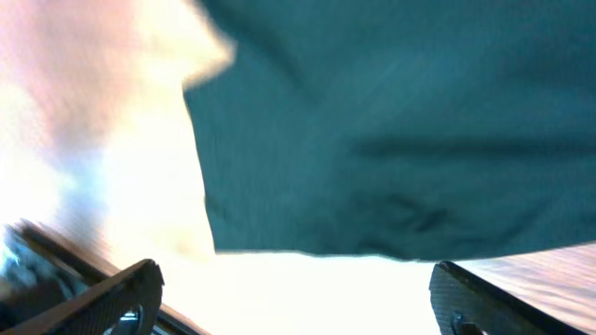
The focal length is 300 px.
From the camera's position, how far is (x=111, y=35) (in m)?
0.30

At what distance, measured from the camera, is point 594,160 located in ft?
0.52

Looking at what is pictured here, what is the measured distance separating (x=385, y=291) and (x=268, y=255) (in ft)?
0.34

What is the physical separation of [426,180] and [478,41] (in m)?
0.09

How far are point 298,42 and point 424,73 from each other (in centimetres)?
9.0

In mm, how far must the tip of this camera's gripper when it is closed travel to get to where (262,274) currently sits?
198

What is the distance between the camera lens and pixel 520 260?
188 millimetres

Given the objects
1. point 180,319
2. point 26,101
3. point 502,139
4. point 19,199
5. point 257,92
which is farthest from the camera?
point 19,199

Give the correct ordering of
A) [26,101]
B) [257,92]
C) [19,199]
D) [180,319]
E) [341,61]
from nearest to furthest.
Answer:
[341,61], [257,92], [180,319], [26,101], [19,199]

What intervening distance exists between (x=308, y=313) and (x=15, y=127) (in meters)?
0.47

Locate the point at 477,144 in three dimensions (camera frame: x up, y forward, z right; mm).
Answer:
(13, 179, 109)

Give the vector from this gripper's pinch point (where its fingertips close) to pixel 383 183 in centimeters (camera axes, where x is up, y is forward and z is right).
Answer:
(2.3, 11.5, 6.1)

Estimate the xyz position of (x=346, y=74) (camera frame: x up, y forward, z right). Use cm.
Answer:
(6.3, 20.9, 3.6)

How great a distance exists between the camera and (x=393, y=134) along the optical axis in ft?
0.67

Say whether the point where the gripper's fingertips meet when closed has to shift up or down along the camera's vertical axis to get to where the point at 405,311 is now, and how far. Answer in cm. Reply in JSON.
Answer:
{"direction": "down", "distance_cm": 7.5}

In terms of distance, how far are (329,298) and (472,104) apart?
183 millimetres

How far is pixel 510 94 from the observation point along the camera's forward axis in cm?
16.9

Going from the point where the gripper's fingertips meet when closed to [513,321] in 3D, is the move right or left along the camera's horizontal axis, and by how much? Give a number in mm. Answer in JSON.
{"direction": "right", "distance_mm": 44}

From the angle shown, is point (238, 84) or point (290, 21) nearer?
point (290, 21)

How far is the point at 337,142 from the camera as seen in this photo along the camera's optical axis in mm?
221

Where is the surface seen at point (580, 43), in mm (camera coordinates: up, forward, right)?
(64, 156, 149)

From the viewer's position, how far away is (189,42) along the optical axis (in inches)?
10.30

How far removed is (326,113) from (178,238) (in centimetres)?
21.0

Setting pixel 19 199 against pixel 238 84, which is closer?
pixel 238 84

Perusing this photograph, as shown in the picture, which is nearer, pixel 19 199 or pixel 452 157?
pixel 452 157

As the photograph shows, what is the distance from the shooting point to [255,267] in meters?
0.28

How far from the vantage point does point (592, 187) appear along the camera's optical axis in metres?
0.16
